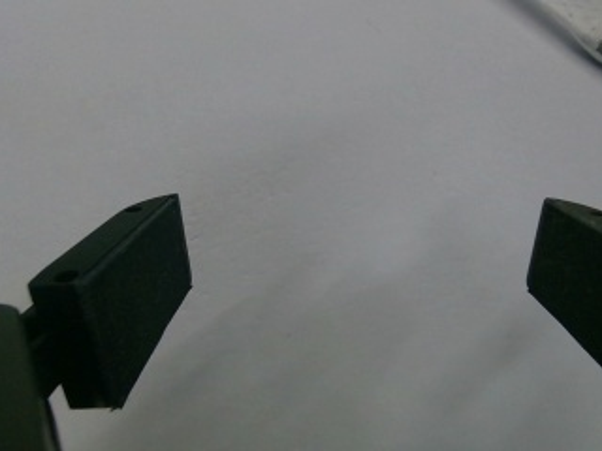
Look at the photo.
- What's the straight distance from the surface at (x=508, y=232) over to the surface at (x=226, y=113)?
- 12.1 cm
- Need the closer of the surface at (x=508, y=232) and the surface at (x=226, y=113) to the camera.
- the surface at (x=508, y=232)
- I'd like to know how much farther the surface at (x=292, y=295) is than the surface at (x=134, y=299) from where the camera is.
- 5.4 cm
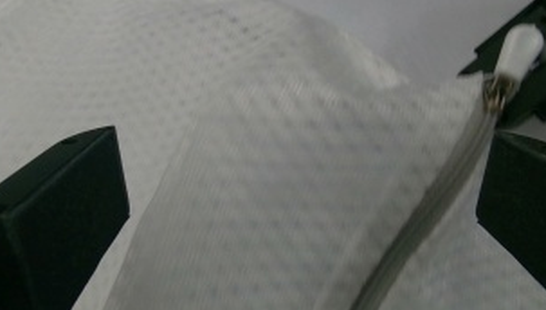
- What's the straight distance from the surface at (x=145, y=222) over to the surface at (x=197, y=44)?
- 9.2 cm
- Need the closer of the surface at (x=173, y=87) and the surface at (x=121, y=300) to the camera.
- the surface at (x=121, y=300)
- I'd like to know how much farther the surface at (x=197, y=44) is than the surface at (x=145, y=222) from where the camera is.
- 3.8 cm
